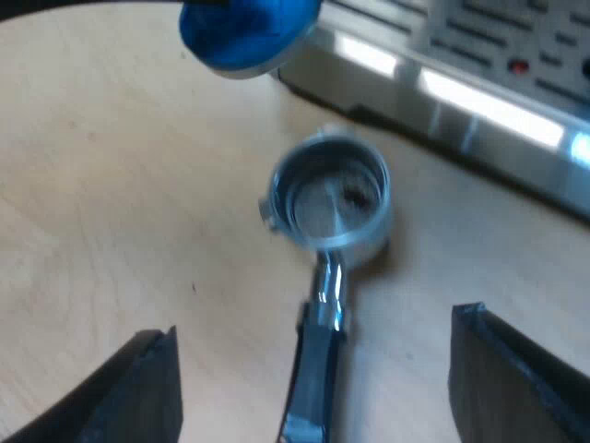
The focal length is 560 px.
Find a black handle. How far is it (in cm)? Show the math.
Location: (308, 411)
Edge pixels: (292, 374), (334, 381)
Apparent span = √((334 − 292)² + (381 − 374)²) = 43 px
Real span ≈ 2.0 cm
Depth = focal length × real span / apparent span = 560 × 2.0 / 43 = 26.0 cm
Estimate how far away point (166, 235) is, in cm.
35.6
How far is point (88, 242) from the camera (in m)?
0.365
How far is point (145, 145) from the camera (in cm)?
39.9
